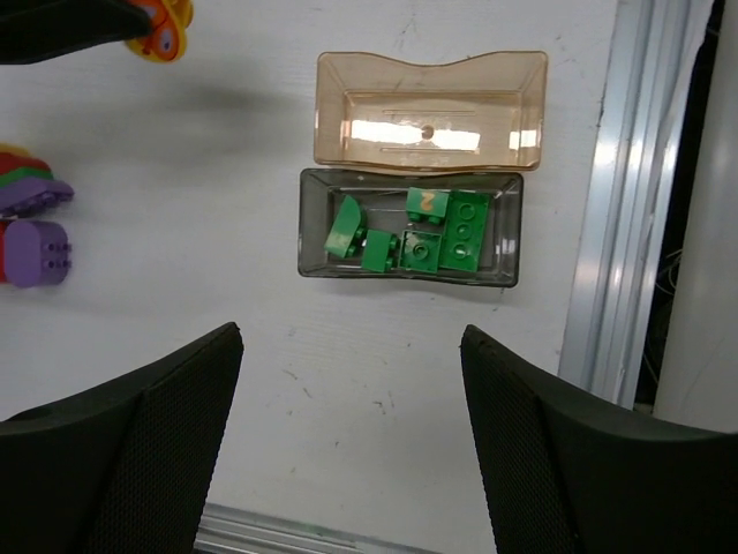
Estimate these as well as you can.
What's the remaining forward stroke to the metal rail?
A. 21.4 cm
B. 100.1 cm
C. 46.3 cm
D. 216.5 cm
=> A.
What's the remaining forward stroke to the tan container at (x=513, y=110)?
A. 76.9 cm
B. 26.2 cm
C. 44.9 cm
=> B.
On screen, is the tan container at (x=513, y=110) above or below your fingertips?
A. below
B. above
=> B.
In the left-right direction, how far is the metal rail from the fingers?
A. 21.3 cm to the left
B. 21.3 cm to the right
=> B.
